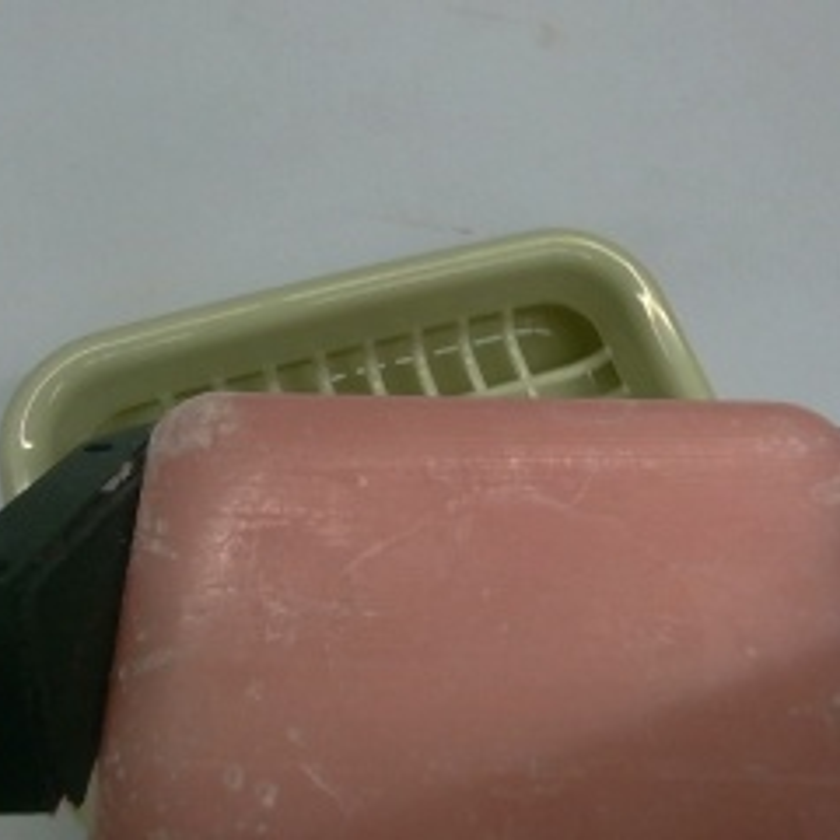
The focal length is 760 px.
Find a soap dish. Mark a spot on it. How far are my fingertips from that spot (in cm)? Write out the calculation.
Where the fingertips would meet: pixel (478, 463), depth ≈ 11.2 cm
Soap dish: pixel (519, 316), depth ≈ 15.6 cm
Forward = object depth - fingertip depth = 15.6 - 11.2 = 4.4 cm
Right of the fingertips ≈ 1.3 cm
Down from the fingertips ≈ -2.8 cm
Distance = √(forward² + right² + down²) = √(4.4² + 1.3² + (-2.8)²) = 5.4 cm
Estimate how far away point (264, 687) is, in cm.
6.4
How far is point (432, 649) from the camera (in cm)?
6.5
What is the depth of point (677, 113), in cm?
20.7
